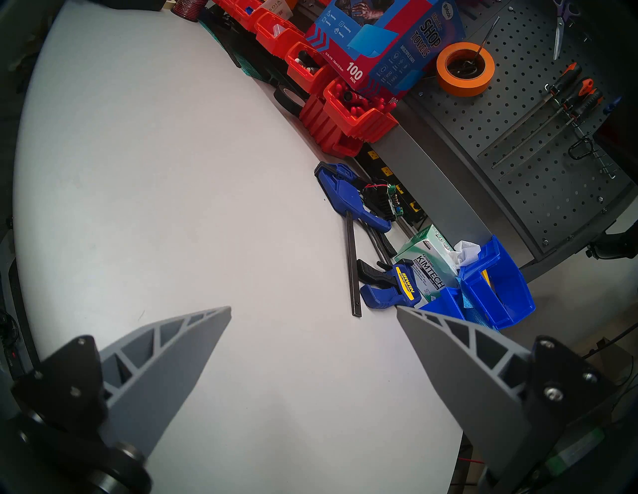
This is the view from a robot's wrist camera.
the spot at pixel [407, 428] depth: 234 mm
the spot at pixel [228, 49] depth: 603 mm
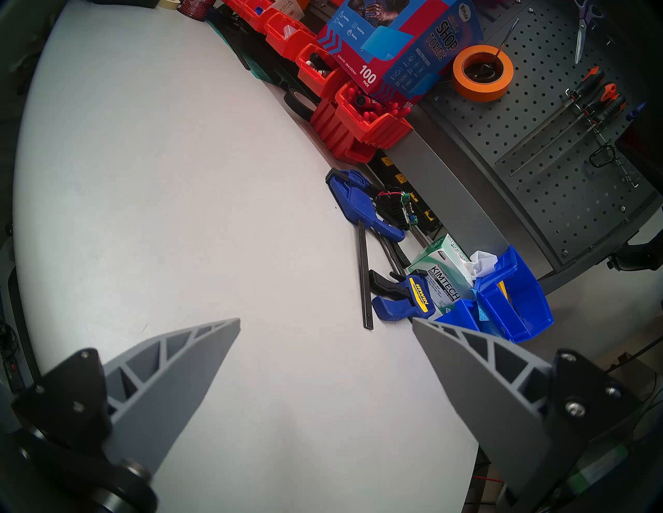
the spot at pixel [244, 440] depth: 149 mm
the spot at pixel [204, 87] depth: 381 mm
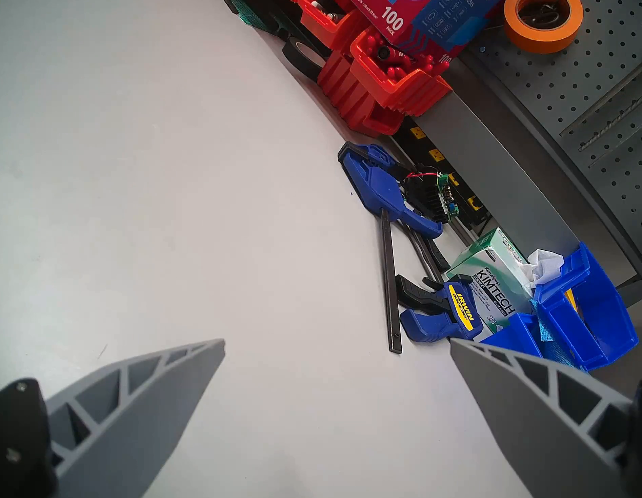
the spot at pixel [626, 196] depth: 415 mm
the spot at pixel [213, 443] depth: 160 mm
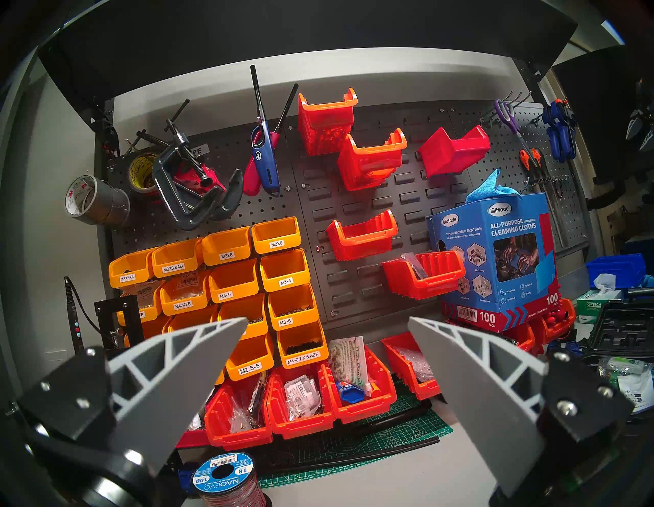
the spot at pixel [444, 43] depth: 625 mm
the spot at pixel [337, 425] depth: 494 mm
